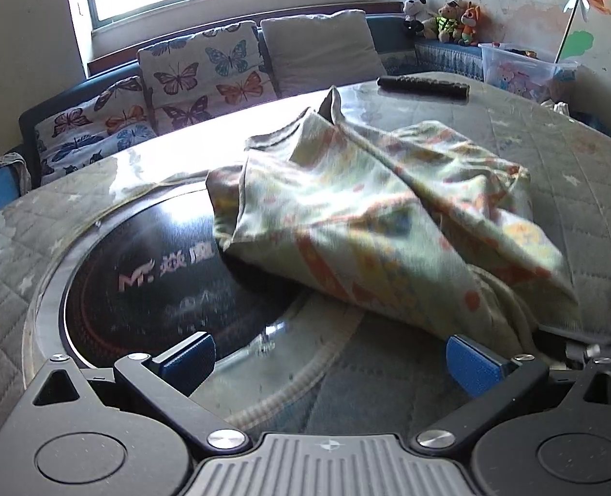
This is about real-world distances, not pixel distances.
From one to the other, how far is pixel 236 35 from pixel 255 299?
5.566 ft

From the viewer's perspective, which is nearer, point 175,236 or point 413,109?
point 175,236

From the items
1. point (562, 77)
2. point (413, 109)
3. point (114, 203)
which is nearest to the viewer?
point (114, 203)

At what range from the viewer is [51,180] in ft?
4.116

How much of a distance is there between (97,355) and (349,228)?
7.81 inches

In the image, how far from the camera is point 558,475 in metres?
0.041

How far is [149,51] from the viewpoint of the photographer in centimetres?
143.1

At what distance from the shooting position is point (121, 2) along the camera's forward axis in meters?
1.845

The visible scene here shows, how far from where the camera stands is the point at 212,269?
0.274m

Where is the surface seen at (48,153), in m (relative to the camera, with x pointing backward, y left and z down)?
(-1.351, 1.237, -0.448)

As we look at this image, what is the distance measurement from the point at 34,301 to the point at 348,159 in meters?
0.321

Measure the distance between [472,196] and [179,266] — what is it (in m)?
0.239

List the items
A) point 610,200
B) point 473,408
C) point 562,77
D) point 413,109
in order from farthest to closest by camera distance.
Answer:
point 562,77 > point 413,109 > point 610,200 > point 473,408

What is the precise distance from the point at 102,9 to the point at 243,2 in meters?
1.033

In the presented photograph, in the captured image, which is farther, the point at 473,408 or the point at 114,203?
the point at 114,203

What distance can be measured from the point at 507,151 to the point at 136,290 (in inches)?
16.23

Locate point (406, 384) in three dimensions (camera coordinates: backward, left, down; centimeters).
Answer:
(-18.1, -5.4, 7.5)

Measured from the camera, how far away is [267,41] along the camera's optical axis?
161.1cm

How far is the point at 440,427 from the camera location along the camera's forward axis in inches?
2.51

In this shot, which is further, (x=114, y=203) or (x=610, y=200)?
(x=114, y=203)

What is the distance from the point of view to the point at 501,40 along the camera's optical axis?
1.476m

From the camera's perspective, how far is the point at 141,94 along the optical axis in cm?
150.1

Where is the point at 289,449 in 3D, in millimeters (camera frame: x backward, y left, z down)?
(-60, 4, 38)
